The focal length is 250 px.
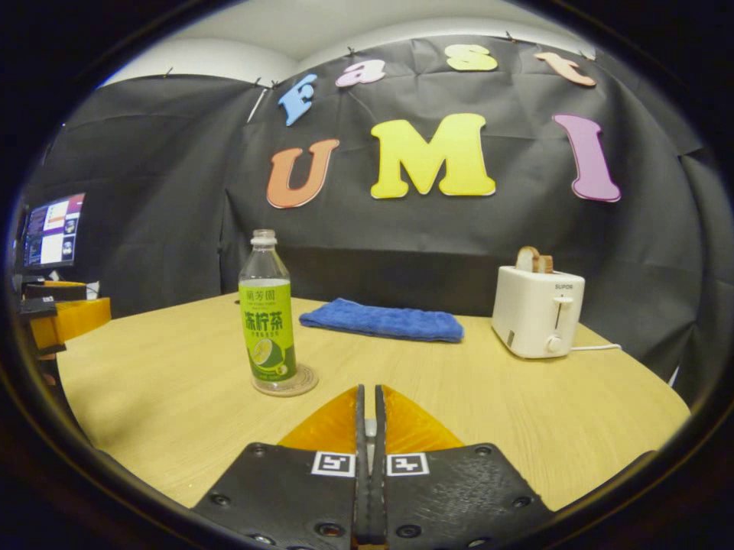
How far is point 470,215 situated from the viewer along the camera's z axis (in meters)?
0.57

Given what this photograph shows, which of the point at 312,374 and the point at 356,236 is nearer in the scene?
the point at 312,374

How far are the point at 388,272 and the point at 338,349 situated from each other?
1.081 feet

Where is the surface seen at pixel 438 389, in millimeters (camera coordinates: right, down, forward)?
(91, 166, 270)

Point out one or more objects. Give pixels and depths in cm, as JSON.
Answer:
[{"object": "green label", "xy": [268, 317], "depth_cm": 23.3}, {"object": "round coaster", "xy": [293, 387], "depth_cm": 25.9}]

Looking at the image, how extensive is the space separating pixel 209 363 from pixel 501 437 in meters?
0.40

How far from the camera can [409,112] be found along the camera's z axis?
623mm

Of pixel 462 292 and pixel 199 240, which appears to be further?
pixel 199 240

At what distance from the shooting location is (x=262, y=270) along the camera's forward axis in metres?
0.23

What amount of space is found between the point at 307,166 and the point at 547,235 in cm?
81.3

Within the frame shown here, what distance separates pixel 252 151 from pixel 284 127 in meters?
0.20

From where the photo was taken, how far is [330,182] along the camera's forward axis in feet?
2.46

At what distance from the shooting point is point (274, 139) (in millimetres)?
891

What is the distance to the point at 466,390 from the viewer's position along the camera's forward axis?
0.26 meters

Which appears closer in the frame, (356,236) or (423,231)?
(423,231)

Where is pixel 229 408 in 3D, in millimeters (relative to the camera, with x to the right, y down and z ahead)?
(-153, 165, 198)

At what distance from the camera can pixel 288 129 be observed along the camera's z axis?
2.822ft

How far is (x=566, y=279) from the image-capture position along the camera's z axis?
0.955 ft
